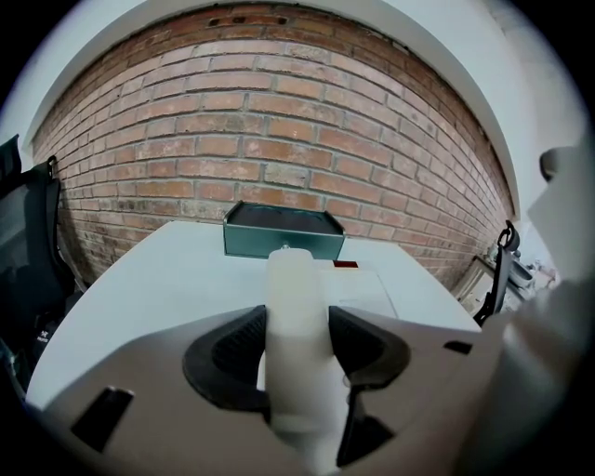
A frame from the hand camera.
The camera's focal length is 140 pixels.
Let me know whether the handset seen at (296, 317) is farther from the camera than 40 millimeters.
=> yes
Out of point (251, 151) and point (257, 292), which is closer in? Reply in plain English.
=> In the depth comparison of point (251, 151) and point (257, 292), the closer one is point (257, 292).
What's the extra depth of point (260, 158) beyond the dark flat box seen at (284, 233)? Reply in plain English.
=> The difference in camera distance, point (260, 158) minus the dark flat box seen at (284, 233), is 58 millimeters.
